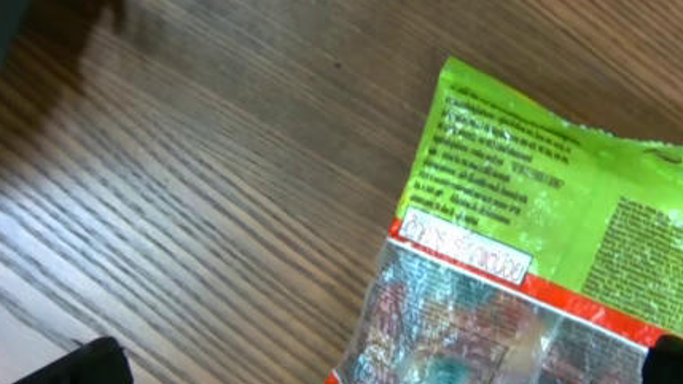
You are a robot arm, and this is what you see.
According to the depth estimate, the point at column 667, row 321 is 18 centimeters from the camera.
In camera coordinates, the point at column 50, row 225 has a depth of 24 centimeters.
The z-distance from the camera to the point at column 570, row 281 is 18 centimeters.
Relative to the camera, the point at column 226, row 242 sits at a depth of 23 centimeters.
